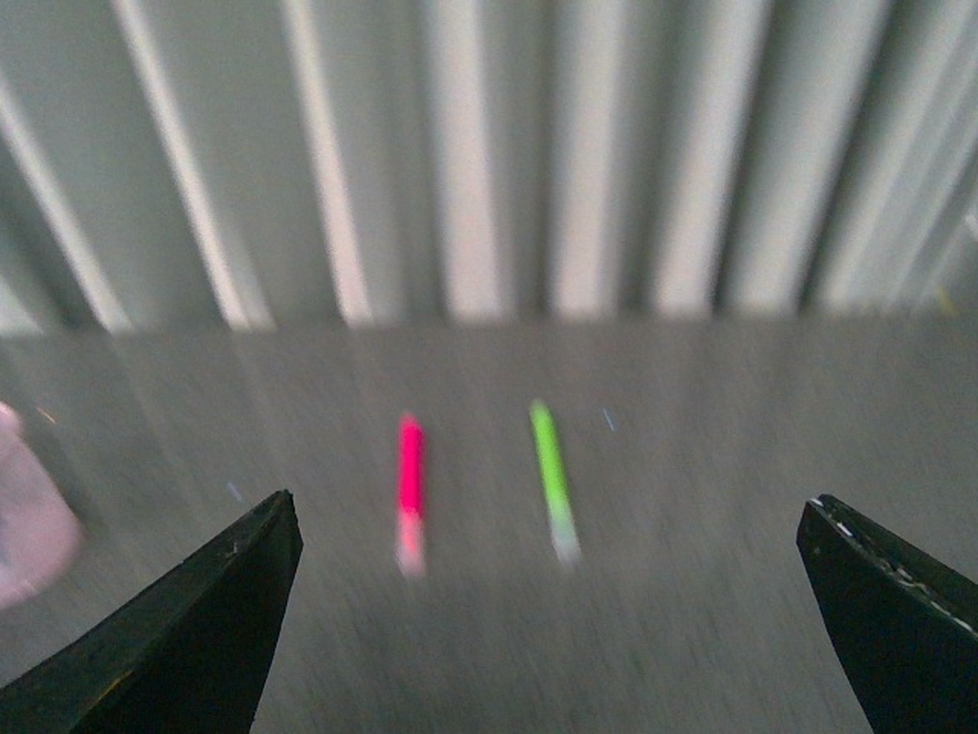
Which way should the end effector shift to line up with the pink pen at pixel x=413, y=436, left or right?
Left.
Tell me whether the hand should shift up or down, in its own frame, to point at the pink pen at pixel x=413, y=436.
Down.
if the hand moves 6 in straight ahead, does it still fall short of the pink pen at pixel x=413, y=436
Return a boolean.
True
